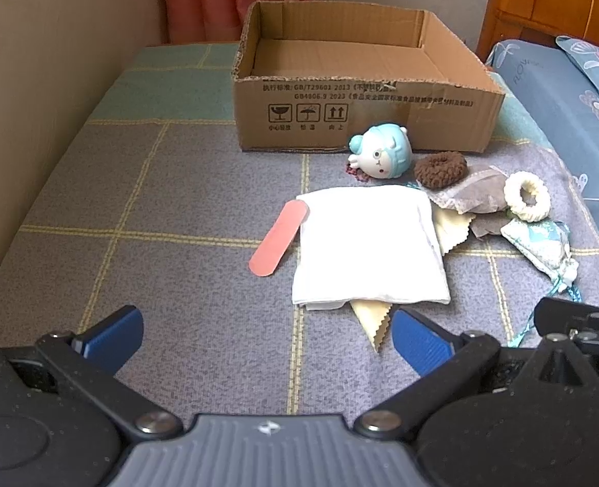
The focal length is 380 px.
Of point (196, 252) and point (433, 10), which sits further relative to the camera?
point (433, 10)

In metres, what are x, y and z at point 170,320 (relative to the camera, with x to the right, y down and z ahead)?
(-0.084, 0.052, 0.240)

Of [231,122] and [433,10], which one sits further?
[433,10]

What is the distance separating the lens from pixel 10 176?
273mm

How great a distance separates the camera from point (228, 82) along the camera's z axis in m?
0.424

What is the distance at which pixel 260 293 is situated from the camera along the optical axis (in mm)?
256

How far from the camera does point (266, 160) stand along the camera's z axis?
0.338 m

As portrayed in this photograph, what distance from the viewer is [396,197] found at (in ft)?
0.922

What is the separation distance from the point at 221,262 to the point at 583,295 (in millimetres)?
300

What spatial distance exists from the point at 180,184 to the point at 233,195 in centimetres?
4.9

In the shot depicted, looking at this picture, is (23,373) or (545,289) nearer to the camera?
(23,373)

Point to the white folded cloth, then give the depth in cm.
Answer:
[368,247], 25.7 cm

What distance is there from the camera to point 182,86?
0.419 metres

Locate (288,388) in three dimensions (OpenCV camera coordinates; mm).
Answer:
(-5, 87, 217)

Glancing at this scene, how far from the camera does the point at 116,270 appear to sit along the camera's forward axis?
26.1 cm

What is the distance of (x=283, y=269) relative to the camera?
10.63 inches

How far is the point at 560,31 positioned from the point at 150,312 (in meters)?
1.329

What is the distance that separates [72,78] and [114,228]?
0.231 meters
